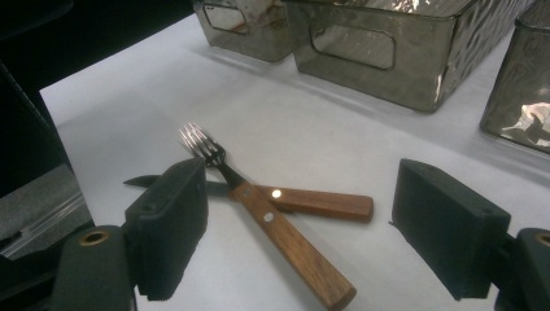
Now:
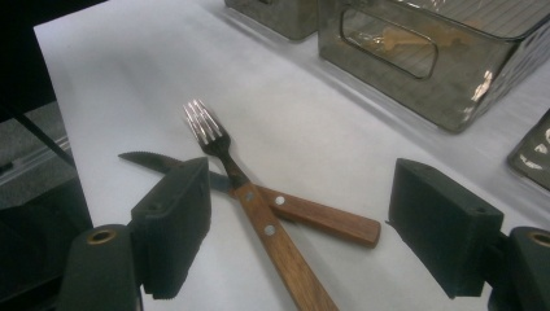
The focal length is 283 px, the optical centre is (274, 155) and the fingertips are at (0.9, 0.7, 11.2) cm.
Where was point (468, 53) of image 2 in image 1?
[420, 38]
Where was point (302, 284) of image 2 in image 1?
[304, 256]
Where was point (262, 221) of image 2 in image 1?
[260, 211]
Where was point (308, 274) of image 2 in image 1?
[308, 247]
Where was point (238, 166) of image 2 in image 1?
[235, 172]
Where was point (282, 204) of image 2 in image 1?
[279, 196]
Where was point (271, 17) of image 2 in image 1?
[251, 46]
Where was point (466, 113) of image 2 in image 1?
[435, 94]
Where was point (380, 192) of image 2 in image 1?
[369, 174]
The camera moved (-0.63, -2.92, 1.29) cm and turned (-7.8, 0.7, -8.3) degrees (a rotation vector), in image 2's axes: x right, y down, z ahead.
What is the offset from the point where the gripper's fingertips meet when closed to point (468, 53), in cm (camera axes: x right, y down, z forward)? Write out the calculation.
Match in image 1: (420, 38)
Lens distortion: small
Corrected for the turn = (420, 38) rotated by (7.8, -0.7, 8.3) degrees = (444, 15)
Shift in y = 15 - 53 = -38 px
Pixels from centre = 15 - 155 = -140 px
Depth = (focal length × move down - pixels from centre × move ahead) / shift = (283 × (-2.92) - (-140) × 1.29) / (-38) = (-826.36 - (-180.6)) / (-38) = -645.76 / (-38) = 17.0 cm
Right of the camera ≈ 11.8 cm
Down from the camera ≈ -6.2 cm
Offset = (right, down, depth) - fingertips = (11.8, -6.2, 17.0) - (0.9, 0.7, 11.2) = (10.9, -6.9, 5.8) cm
Between the fingers? no
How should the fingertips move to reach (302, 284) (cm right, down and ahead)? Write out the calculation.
Match in image 1: (304, 256)
Lens distortion: small
Corrected for the turn = (304, 256) rotated by (7.8, -0.7, 8.3) degrees = (288, 217)
Shift in y = 217 - 284 = -67 px
Pixels from centre = 217 - 155 = 62 px
Depth = (focal length × move down - pixels from centre × move ahead) / shift = (283 × (-2.92) - 62 × 1.29) / (-67) = (-826.36 - 79.98) / (-67) = -906.34 / (-67) = 13.5 cm
Right of the camera = (x - centre x) × depth / focal length = (302 - 274) × 13.5 / 283 = 1.3 cm
Down from the camera = (y - centre y) × depth / focal length = (284 - 155) × 13.5 / 283 = 6.2 cm
Offset = (right, down, depth) - fingertips = (1.3, 6.2, 13.5) - (0.9, 0.7, 11.2) = (0.4, 5.5, 2.3) cm
Between the fingers? no
